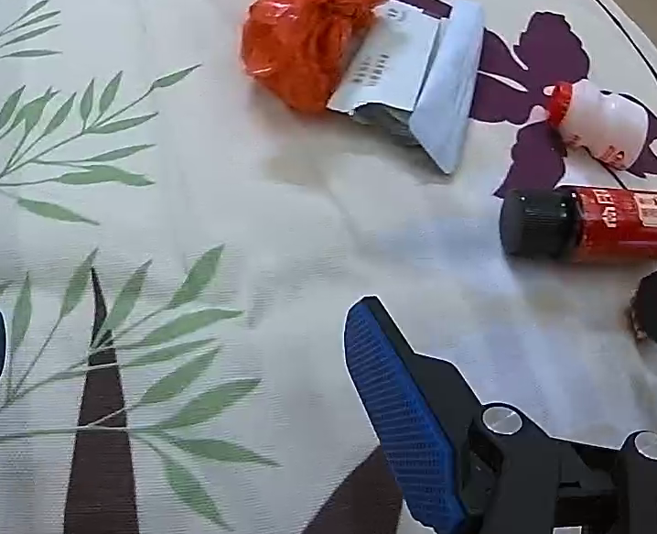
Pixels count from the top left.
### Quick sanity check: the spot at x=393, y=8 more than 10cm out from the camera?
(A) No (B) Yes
(B) Yes

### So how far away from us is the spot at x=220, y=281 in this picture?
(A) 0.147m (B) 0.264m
(A) 0.147m

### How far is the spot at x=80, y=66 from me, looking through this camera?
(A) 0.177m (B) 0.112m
(A) 0.177m

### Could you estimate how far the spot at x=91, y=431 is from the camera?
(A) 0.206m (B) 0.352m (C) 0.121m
(C) 0.121m

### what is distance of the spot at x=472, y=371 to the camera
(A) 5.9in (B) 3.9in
(A) 5.9in

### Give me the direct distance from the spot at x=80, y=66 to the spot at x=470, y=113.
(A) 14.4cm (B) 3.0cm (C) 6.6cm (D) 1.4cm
(A) 14.4cm

